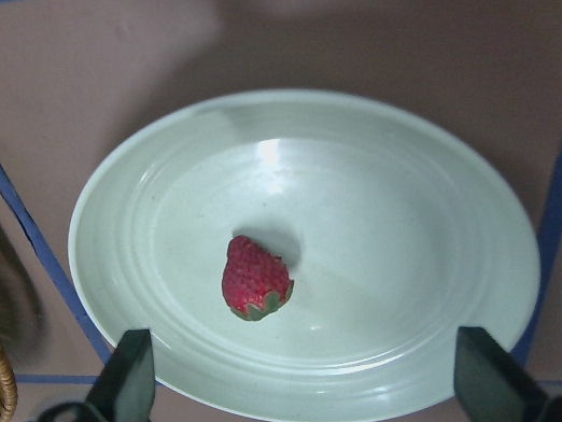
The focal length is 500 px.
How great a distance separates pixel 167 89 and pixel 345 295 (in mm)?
121

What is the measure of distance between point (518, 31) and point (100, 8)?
13.7 centimetres

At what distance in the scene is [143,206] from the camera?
20.7cm

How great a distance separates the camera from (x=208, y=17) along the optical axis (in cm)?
16.7

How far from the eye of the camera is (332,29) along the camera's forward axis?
0.166 m

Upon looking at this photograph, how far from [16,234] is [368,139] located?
17.9cm

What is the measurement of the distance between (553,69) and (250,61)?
0.101m

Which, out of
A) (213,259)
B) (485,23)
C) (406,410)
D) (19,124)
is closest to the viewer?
(485,23)

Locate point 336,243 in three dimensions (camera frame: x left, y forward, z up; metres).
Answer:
(-0.024, 0.216, -0.014)

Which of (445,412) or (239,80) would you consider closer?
(239,80)

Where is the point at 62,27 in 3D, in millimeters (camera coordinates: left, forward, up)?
(77, 175, 65)

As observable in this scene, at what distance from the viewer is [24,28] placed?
0.177 m

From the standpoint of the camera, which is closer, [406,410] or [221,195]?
[221,195]

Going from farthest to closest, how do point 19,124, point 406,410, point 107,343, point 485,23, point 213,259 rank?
point 107,343 > point 406,410 > point 213,259 > point 19,124 > point 485,23

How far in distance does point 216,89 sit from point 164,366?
0.502 feet

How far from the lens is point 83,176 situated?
0.217 metres

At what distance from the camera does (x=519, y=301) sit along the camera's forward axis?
20.9cm

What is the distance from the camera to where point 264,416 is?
274 mm

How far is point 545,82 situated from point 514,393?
4.31 inches

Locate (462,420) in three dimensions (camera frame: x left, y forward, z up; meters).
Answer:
(-0.110, 0.306, -0.127)

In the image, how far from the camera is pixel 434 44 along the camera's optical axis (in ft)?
0.545

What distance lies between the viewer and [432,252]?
0.691 feet
